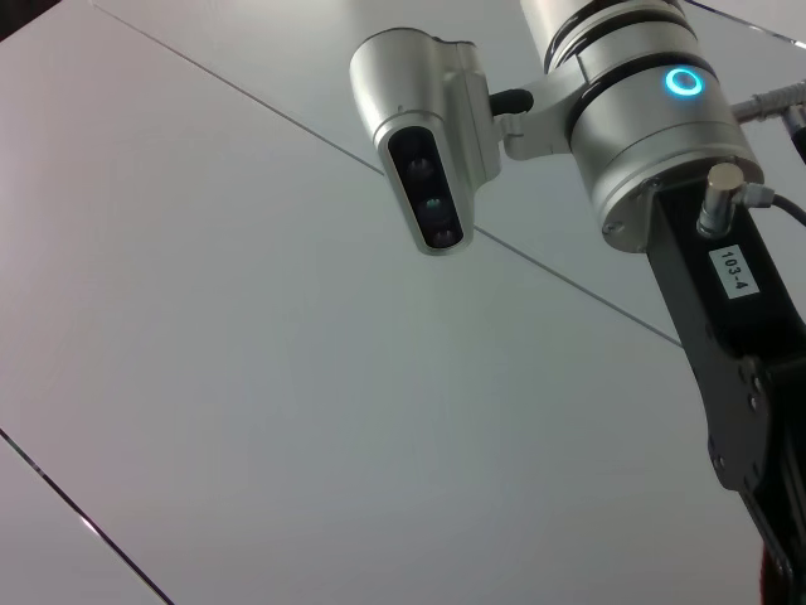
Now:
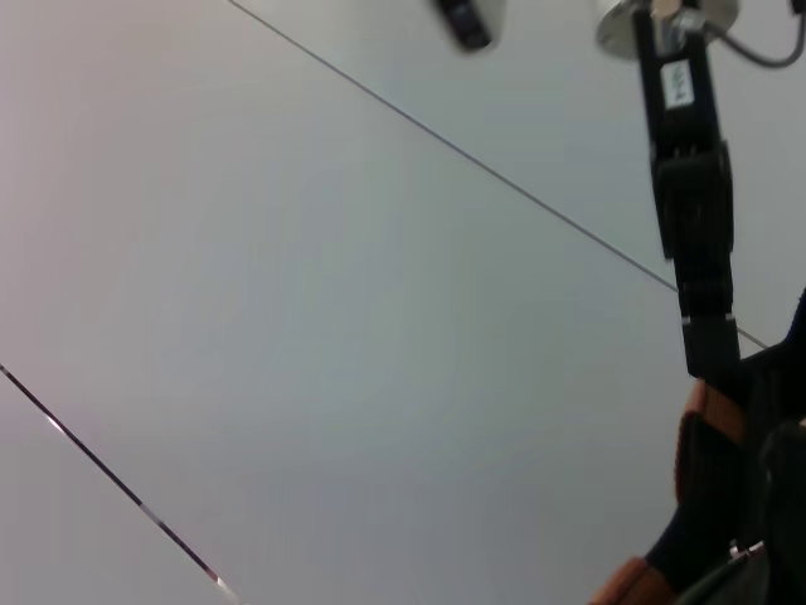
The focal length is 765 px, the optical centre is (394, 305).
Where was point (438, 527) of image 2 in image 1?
out of view
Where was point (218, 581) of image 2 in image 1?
out of view
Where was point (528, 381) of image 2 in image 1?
[583, 476]
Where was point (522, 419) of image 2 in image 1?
[580, 518]
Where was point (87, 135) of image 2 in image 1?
[129, 242]
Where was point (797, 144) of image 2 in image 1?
out of view
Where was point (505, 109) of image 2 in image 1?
[539, 197]
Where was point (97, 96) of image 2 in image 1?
[139, 204]
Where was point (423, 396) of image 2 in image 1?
[474, 495]
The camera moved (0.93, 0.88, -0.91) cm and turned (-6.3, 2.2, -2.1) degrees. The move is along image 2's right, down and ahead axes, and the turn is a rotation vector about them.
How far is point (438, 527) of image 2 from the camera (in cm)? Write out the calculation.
Same point in image 1: out of view, so can't triangulate
Depth: about 51.7 cm
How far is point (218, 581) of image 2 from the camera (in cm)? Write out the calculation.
Same point in image 1: out of view, so can't triangulate
Depth: about 51.8 cm
